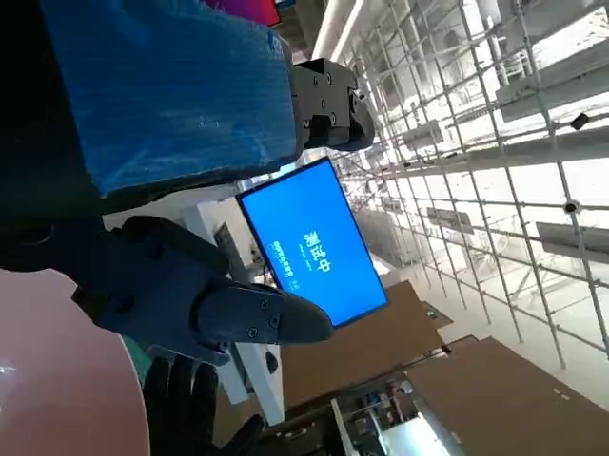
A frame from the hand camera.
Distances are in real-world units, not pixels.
The Euclidean distance from the spot at (139, 435) to the spot at (120, 351) measures 6.8 centimetres.
Seen from the camera, the spot at (63, 442) lies at a depth of 28.4 centimetres.
Measured from the camera, the spot at (120, 351) is 30.7 centimetres away.
Between the spot at (299, 290) and the spot at (51, 427), the one that comes first in depth is the spot at (51, 427).
Of the two, the spot at (139, 435) and the spot at (252, 378), the one nearest the camera is the spot at (139, 435).
The picture puts the spot at (304, 181) at a depth of 123.5 centimetres.
